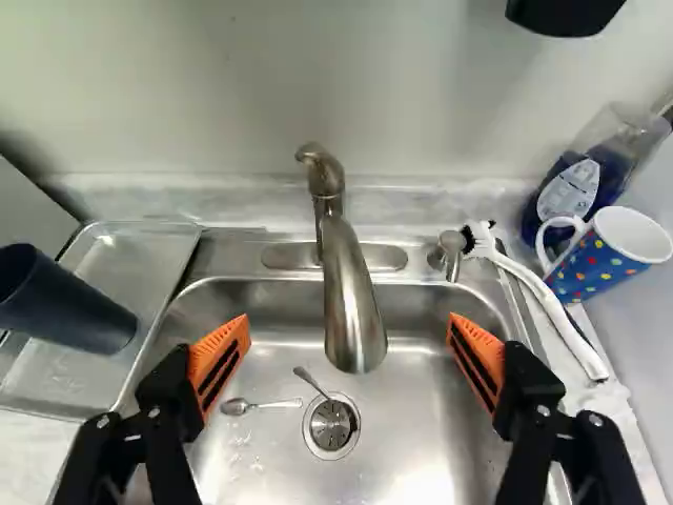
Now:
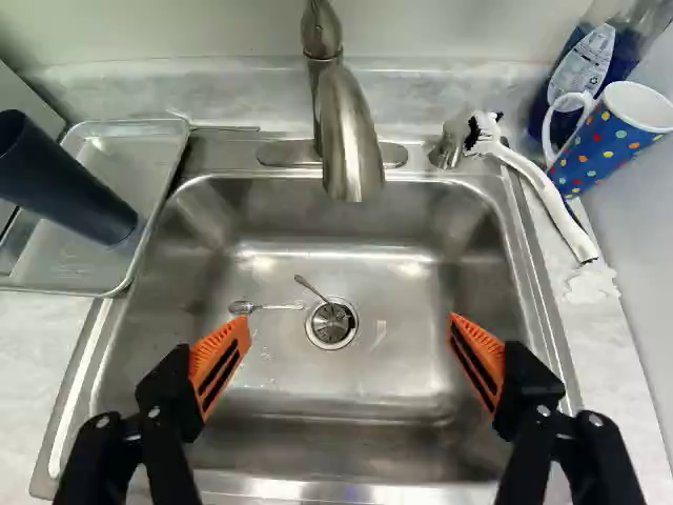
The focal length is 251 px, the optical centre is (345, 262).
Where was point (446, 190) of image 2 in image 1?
[447, 292]
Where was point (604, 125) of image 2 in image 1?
[598, 252]
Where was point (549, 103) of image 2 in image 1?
[540, 218]
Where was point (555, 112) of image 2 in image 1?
[547, 227]
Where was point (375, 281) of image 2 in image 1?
[378, 376]
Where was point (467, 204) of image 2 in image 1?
[469, 305]
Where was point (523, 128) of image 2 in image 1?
[516, 231]
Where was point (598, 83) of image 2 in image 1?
[587, 207]
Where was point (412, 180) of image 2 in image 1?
[413, 283]
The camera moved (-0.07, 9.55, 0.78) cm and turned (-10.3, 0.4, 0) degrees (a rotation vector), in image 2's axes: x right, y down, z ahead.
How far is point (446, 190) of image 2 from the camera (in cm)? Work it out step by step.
Match in image 1: (447, 292)
Lens distortion: small
Without the rotation = (447, 292) rotated by (10.3, -0.4, 0) degrees = (444, 247)
Shift in y = 247 - 190 = 57 px
Pixels from centre = 247 - 262 = -15 px
Depth = (focal length · move down - pixels from centre · move ahead) / shift = (251 · 9.55 - (-15) · 0.78) / 57 = (2397.05 - (-11.7)) / 57 = 2408.75 / 57 = 42.3 cm
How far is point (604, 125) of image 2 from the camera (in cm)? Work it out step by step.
Match in image 1: (598, 252)
Lens distortion: too large to triangulate
Estimated depth ≈ 28.4 cm
